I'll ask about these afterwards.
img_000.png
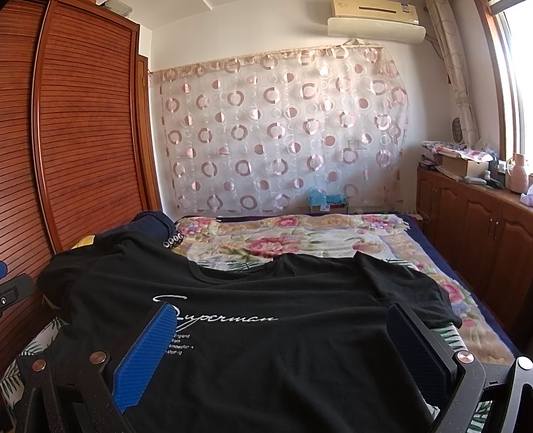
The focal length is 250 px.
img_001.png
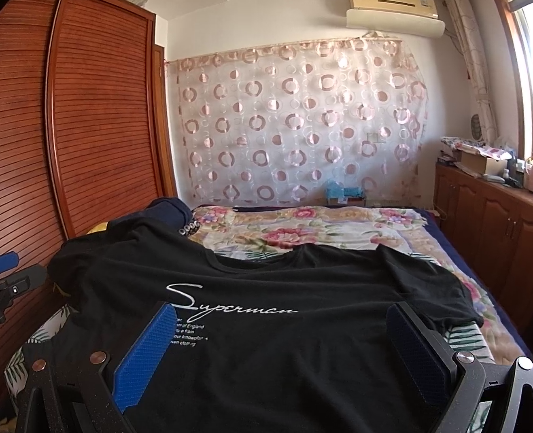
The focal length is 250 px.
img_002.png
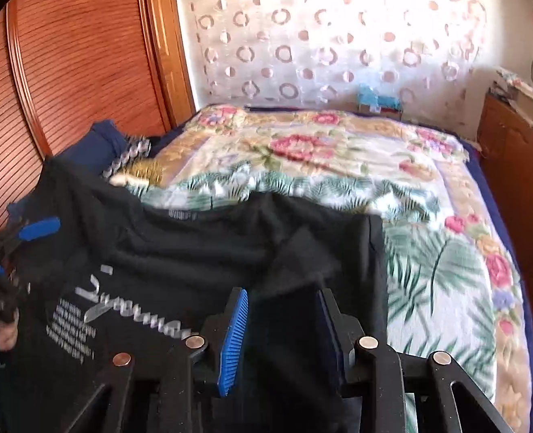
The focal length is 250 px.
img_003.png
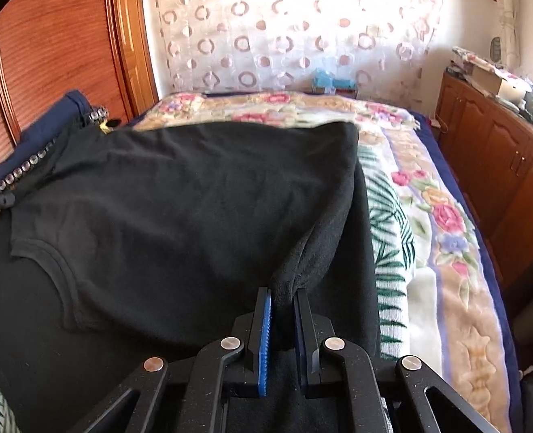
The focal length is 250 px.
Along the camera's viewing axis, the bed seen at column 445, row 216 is fifty-five centimetres out.
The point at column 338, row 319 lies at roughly thirteen centimetres from the camera.
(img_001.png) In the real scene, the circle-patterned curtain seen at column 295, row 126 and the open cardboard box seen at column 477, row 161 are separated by one hundred forty-four centimetres, point to point.
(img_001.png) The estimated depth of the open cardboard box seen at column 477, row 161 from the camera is one hundred seventeen centimetres.
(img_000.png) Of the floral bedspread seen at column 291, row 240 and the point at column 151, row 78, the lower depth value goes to the floral bedspread seen at column 291, row 240.
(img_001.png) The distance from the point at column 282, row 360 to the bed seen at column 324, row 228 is one hundred six centimetres.
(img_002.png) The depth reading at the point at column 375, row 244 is twenty-two centimetres.
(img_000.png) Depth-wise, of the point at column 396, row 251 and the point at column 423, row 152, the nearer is the point at column 396, row 251.
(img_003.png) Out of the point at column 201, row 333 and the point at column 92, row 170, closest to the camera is the point at column 201, row 333.
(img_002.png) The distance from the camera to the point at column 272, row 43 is one hundred fifty-six centimetres.
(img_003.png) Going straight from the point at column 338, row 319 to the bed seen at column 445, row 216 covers sixty-one centimetres.
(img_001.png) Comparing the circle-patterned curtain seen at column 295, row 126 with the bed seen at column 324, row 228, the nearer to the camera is the bed.
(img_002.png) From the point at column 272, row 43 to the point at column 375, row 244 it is one hundred eighty-nine centimetres.
